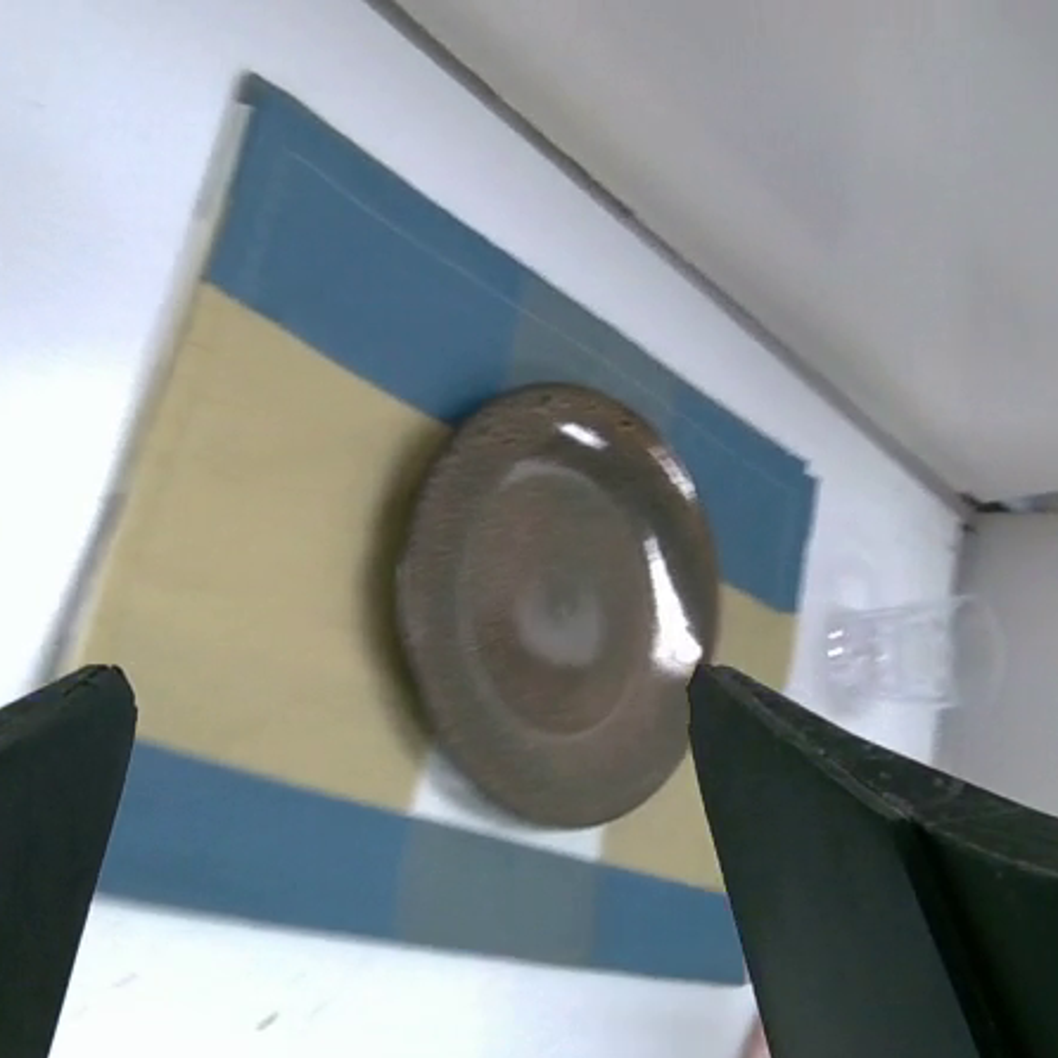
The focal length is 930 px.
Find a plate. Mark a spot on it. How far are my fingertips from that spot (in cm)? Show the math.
Where the fingertips would meet: pixel (408, 684), depth ~ 14.9 cm
Plate: pixel (558, 570), depth ~ 51.8 cm
Forward = object depth - fingertip depth = 51.8 - 14.9 = 36.9 cm
Right of the fingertips ~ 6.9 cm
Down from the fingertips ~ -2.3 cm
Distance = sqrt(forward**2 + right**2 + down**2) = sqrt(36.9**2 + 6.9**2 + (-2.3)**2) = 37.6 cm
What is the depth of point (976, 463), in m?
0.803
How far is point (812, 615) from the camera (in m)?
0.685
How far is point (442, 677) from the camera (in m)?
0.455
